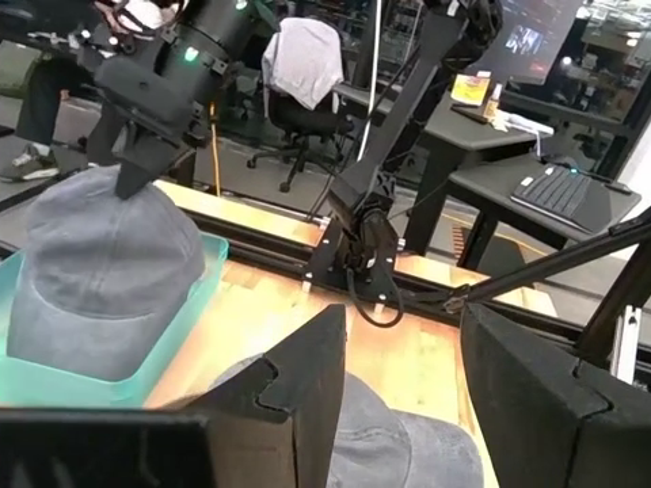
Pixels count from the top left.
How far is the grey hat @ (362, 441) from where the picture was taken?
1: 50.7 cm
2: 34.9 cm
2: 34.9 cm
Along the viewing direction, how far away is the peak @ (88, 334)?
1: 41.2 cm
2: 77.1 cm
1: 41.2 cm
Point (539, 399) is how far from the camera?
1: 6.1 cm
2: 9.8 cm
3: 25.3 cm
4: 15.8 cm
1: 6.1 cm
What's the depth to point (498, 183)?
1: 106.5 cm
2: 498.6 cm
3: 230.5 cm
1: 106.5 cm
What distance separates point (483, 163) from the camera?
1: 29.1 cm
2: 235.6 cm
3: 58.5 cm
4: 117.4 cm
4: 117.4 cm
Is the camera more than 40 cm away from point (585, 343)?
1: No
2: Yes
2: Yes
